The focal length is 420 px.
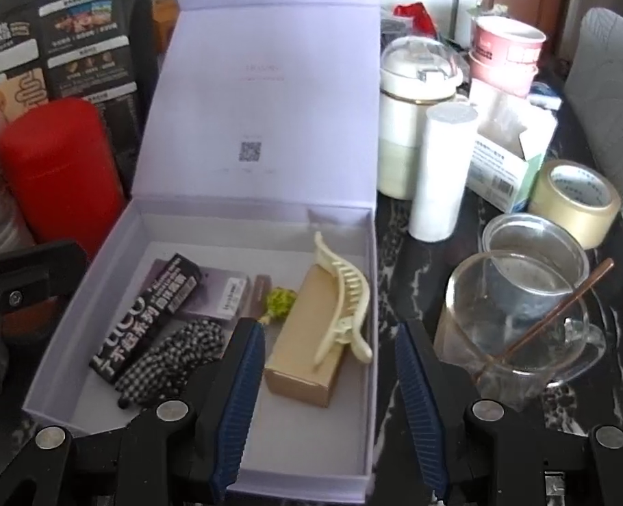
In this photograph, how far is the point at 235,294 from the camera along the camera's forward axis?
33.7cm

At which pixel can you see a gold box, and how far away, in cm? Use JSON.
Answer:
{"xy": [305, 354], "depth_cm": 27.3}

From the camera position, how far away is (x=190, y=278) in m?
0.323

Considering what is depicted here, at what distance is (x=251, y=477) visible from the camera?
216mm

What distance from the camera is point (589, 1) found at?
2.303 m

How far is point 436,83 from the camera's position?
0.345 metres

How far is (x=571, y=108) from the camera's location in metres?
0.658

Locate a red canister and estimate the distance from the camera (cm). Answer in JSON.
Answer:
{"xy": [59, 169], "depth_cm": 28.7}

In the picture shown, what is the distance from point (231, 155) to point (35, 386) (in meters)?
0.251

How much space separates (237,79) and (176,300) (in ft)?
0.705

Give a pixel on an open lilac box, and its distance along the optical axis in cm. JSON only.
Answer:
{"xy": [66, 320], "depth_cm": 27.0}

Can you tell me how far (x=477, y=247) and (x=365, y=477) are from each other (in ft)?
0.884

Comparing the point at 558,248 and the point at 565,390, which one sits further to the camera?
the point at 558,248

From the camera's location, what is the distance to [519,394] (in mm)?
200

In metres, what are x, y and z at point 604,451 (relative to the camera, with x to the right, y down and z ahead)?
(0.056, 0.040, 0.061)

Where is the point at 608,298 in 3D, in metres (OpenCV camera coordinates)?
(0.290, 0.052, 0.339)

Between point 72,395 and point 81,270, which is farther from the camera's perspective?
point 72,395

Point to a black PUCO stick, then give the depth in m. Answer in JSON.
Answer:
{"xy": [148, 316], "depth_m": 0.302}

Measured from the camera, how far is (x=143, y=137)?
0.376 m

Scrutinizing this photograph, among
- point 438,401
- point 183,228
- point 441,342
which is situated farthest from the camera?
point 183,228

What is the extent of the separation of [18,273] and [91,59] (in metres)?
0.328
